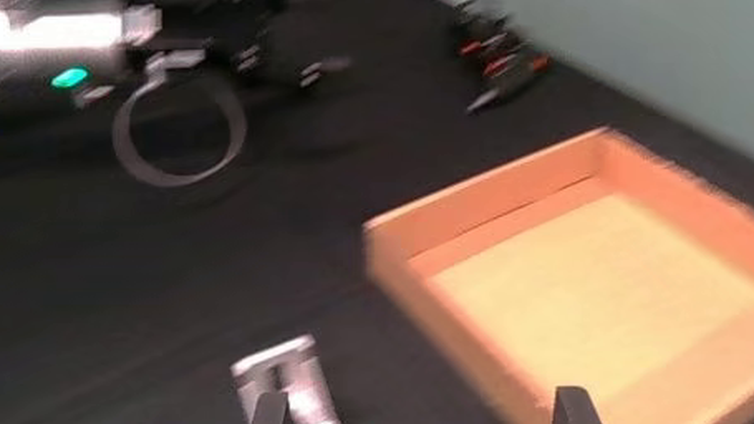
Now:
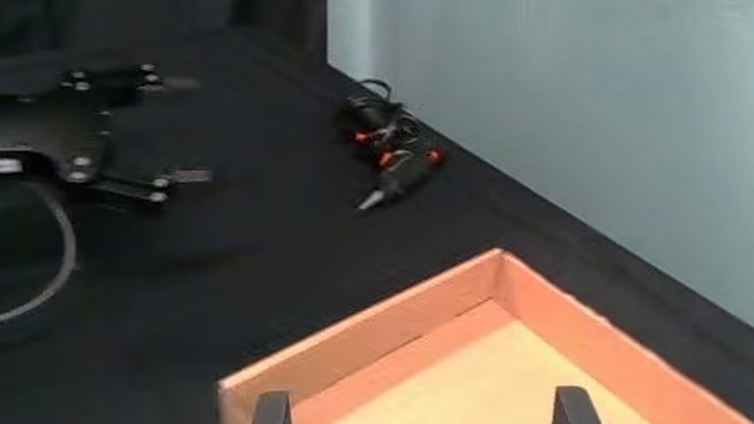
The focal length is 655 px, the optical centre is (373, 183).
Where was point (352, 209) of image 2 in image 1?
[464, 108]
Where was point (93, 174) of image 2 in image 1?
[260, 62]
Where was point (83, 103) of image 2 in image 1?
[244, 11]
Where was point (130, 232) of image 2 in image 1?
[279, 128]
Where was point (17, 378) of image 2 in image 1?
[208, 229]
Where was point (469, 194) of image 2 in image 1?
[572, 95]
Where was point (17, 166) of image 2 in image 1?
[202, 56]
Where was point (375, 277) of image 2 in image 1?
[489, 160]
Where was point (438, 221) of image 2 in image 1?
[543, 117]
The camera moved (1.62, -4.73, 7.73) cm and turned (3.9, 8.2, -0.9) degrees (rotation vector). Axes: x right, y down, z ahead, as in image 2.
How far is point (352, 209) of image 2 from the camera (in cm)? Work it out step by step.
Match in image 1: (464, 108)
Lens distortion: small
Corrected for the turn = (464, 108) rotated by (-3.9, -8.2, 0.9) degrees = (370, 154)
Disparity in y = 154 − 209 = -55 px
Pixels from centre = 154 − 183 = -29 px
Depth = (focal length × move down − pixels from centre × move ahead) ÷ disparity = (655 × (-4.73) − (-29) × 7.73) ÷ (-55) = (-3098.15 − (-224.17)) ÷ (-55) = -2873.98 ÷ (-55) = 52.3 cm
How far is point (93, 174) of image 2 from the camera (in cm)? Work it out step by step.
Match in image 1: (260, 62)
Lens distortion: small
Corrected for the turn = (260, 62) rotated by (-3.9, -8.2, 0.9) degrees = (164, 102)
Disparity in y = 102 − 174 = -72 px
Pixels from centre = 102 − 183 = -81 px
Depth = (focal length × move down − pixels from centre × move ahead) ÷ disparity = (655 × (-4.73) − (-81) × 7.73) ÷ (-72) = (-3098.15 − (-626.13)) ÷ (-72) = -2472.02 ÷ (-72) = 34.3 cm
